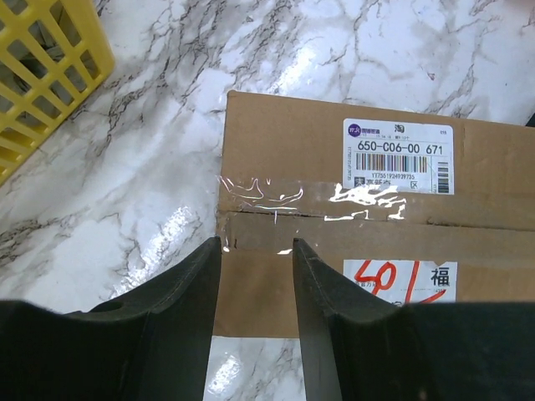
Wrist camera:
Input: With the box located at column 282, row 192 as the reference, is the white label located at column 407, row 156 to its left or right in the image?
[1] right
[2] left
Output: [1]
Input: Does the white label exceed the width that fits between gripper fingers opened to 3 inches?
[1] No
[2] Yes
Output: [1]
